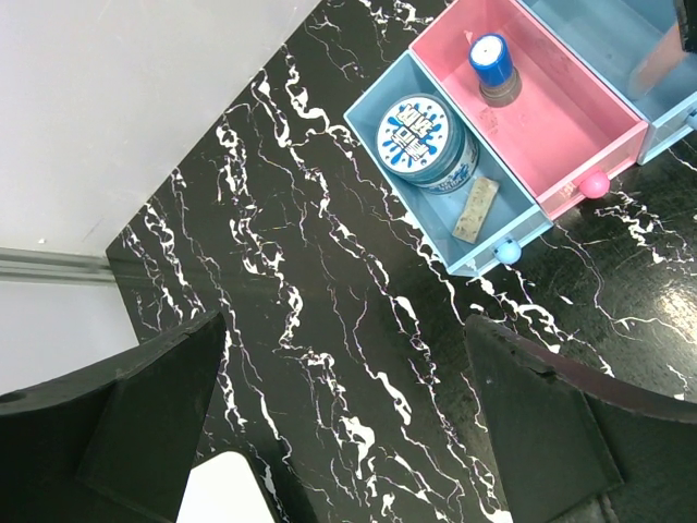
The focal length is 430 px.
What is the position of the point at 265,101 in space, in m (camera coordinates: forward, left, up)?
(0.502, 0.101, 0.194)

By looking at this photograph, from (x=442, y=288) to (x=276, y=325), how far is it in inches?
7.45

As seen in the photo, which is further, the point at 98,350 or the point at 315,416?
the point at 98,350

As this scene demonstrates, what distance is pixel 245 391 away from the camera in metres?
0.475

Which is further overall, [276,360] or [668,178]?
[276,360]

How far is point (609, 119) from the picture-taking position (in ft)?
0.959

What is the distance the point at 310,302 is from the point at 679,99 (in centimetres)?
34.9

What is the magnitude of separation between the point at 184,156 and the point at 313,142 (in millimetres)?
206

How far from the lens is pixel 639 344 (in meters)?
0.304

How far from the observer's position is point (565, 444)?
82 millimetres

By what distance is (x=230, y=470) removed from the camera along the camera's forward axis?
0.419 metres

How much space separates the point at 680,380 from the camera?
11.45 inches

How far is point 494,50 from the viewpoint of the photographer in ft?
1.003

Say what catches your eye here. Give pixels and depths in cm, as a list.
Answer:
- disc [426, 140]: 31.7 cm

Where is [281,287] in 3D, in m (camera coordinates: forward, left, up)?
(0.465, 0.075, -0.024)

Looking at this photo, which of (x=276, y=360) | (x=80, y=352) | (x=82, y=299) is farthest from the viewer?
(x=82, y=299)

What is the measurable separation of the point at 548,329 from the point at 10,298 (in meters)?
0.598

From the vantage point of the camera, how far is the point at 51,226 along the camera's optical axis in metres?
0.542
